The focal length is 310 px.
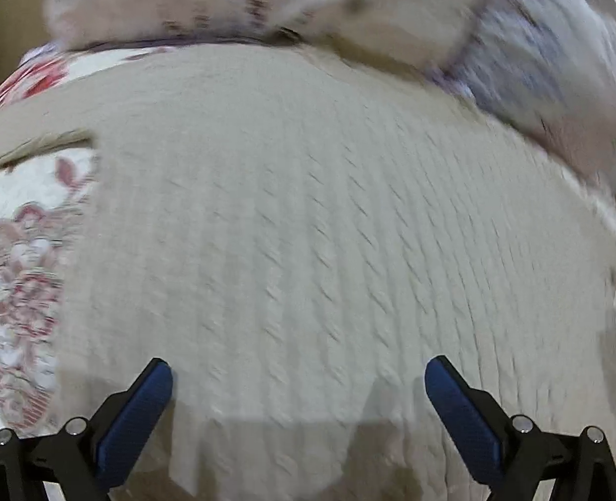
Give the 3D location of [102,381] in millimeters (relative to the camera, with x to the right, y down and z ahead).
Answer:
(-90, 55, 103)

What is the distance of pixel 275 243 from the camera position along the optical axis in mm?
155

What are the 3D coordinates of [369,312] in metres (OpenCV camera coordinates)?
(0.031, 0.030, 0.148)

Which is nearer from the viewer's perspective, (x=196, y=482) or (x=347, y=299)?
(x=196, y=482)

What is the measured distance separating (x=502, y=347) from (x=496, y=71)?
14.18 inches

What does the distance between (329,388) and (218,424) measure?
51 mm

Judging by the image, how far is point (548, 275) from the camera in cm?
20.7

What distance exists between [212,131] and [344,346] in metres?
0.158

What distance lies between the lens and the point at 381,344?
0.462ft

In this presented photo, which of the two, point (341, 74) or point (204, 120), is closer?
point (204, 120)

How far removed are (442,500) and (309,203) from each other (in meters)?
0.181

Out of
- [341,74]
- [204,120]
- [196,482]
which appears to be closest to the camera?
[196,482]

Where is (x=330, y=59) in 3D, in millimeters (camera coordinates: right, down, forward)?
(24, -202, 276)

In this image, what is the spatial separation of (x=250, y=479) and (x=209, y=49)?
1.131ft

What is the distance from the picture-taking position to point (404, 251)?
173mm

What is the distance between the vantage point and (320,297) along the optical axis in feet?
0.479

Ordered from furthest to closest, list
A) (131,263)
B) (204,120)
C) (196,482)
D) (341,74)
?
(341,74)
(204,120)
(131,263)
(196,482)

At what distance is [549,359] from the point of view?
167mm

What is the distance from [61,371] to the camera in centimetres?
10.0

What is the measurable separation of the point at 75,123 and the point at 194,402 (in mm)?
222

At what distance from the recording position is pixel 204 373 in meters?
0.116

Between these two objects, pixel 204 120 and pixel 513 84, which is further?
pixel 513 84

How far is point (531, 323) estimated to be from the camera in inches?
6.84
